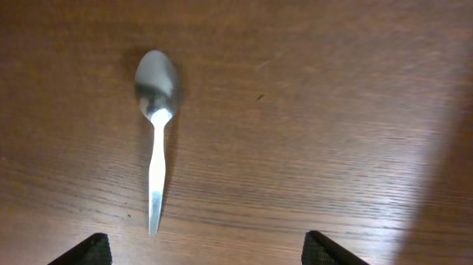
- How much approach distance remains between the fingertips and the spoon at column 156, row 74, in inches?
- About 3.5 in.
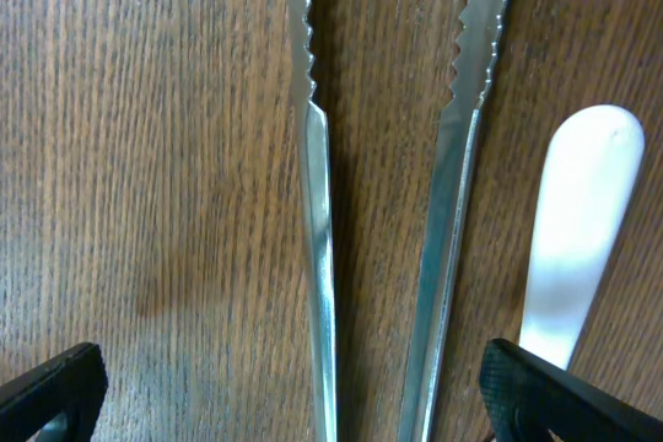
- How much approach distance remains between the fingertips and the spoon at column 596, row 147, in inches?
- About 0.7 in.
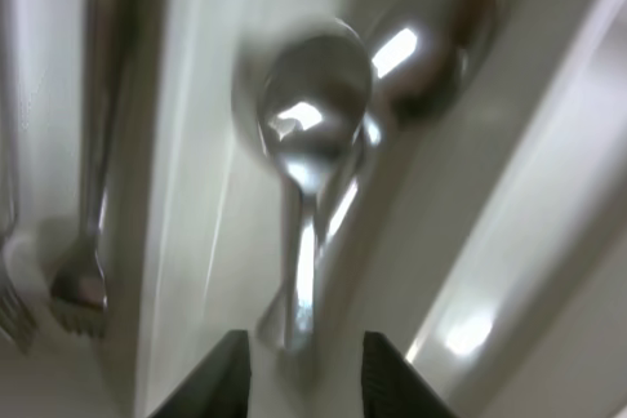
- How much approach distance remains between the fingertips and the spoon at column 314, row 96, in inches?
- About 3.5 in.
